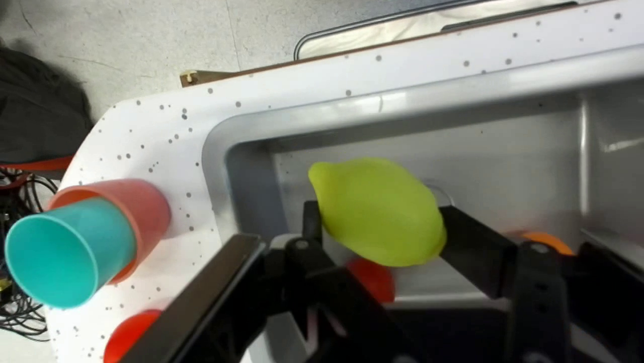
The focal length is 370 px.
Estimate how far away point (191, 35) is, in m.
0.766
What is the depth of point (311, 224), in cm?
14.0
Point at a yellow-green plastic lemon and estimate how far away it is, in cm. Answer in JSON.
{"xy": [375, 206], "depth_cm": 14.3}
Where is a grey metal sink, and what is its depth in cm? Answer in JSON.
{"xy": [492, 156], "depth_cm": 24.7}
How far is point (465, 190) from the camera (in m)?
0.255
